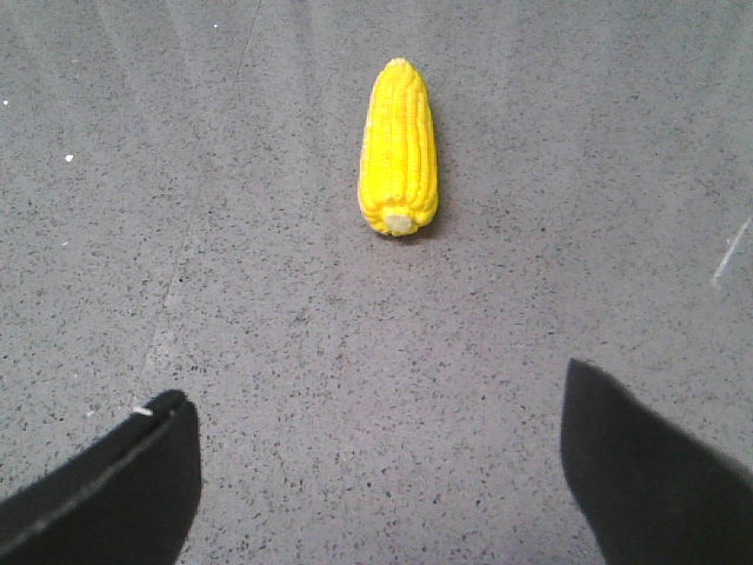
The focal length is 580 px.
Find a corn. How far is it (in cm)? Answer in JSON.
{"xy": [398, 199], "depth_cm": 34.9}
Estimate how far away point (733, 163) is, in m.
0.415
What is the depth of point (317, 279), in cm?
35.9
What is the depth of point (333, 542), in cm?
26.1
